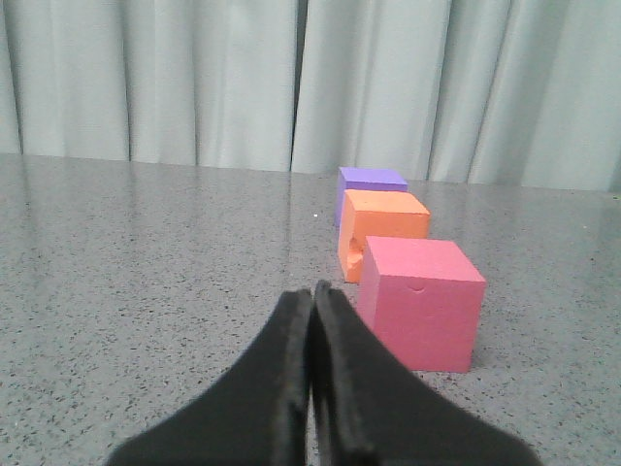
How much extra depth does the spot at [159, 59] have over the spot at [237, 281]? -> 29.3 cm.
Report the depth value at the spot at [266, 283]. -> 36.9 cm.
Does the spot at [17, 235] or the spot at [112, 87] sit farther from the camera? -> The spot at [112, 87].
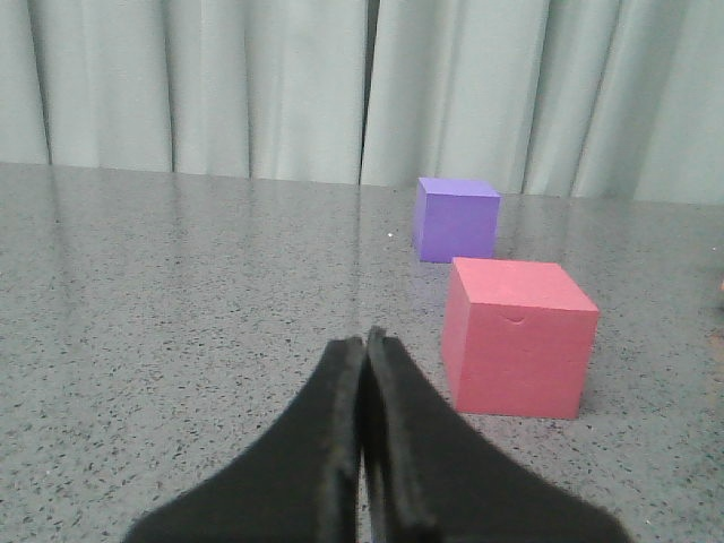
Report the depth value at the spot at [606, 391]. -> 29.9 cm.
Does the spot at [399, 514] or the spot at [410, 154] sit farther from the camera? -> The spot at [410, 154].
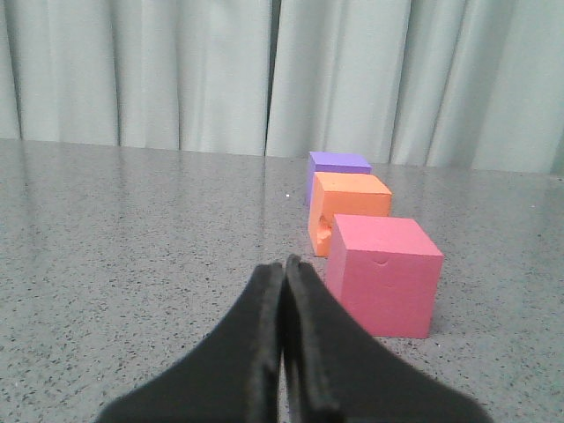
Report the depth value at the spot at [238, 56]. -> 67.7 cm.
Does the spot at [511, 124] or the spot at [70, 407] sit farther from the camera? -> The spot at [511, 124].
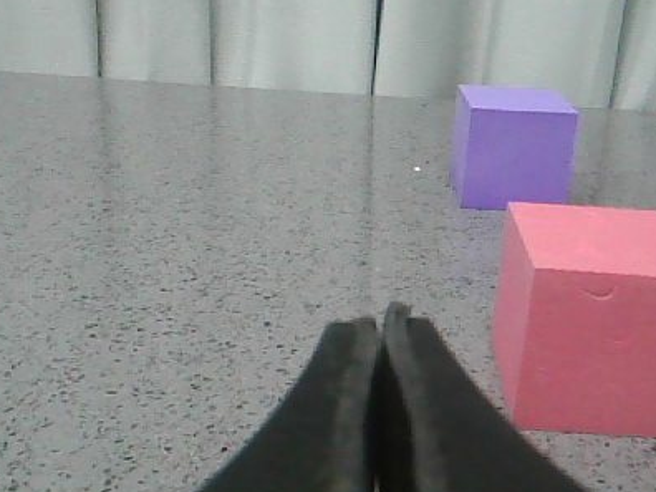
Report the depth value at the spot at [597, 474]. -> 25.5 cm.
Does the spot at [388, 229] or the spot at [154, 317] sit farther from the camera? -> The spot at [388, 229].
